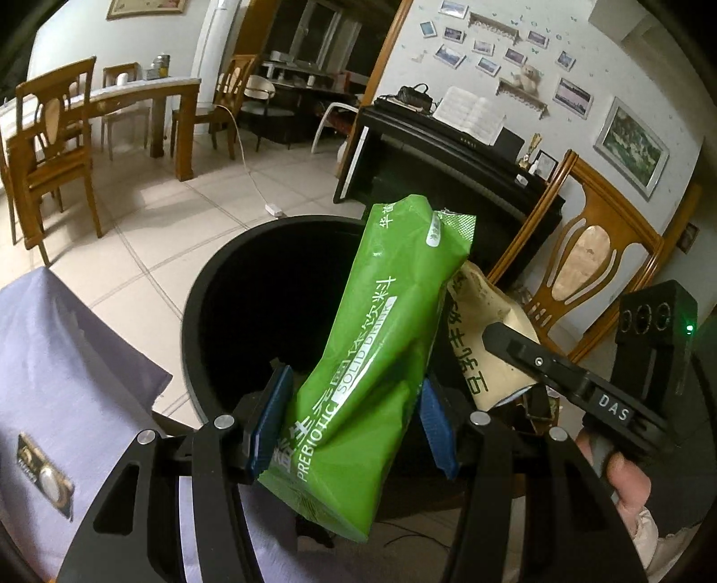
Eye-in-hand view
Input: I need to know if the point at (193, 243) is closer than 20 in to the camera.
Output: No.
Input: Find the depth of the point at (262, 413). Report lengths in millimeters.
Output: 75 mm.
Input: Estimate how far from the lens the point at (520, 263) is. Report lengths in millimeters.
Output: 1359 mm.
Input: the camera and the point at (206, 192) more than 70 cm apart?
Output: Yes.
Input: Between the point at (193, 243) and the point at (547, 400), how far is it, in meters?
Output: 1.548 m.
